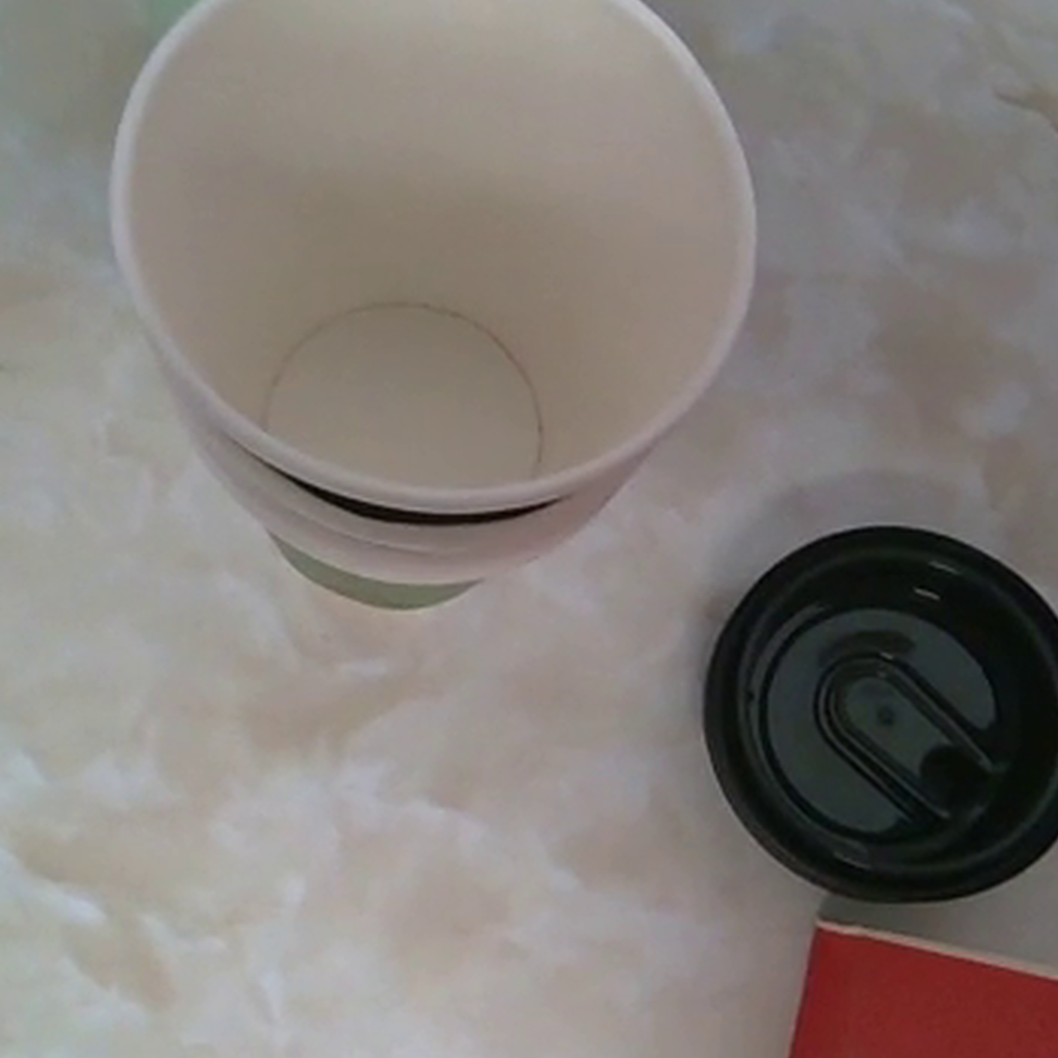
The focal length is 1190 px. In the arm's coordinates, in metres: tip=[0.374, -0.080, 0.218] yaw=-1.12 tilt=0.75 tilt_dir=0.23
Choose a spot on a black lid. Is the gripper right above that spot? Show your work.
Black lid: at (899, 714)
Where the gripper would land: (369, 889)
Gap right in the image ≈ 0.128 m
Gap up in the image ≈ 0.042 m
Image right, in the arm's axes = (cos(yaw), sin(yaw)) = (cos(-1.12), sin(-1.12)) = (0.436, -0.900)
Image up, in the arm's axes = (-sin(yaw), cos(yaw)) = (0.900, 0.436)
Move = gap right × image right + gap up × image up = 0.128 × (0.436, -0.900) + 0.042 × (0.900, 0.436) = (0.094, -0.097) m
Target = tip + move = (0.374, -0.080) + (0.094, -0.097) = (0.468, -0.177) m
Length of the move = √(0.094² + (-0.097)²) = 0.135 m
Lined up (within 0.02 m)? 0.135 ≥ 0.02, so no
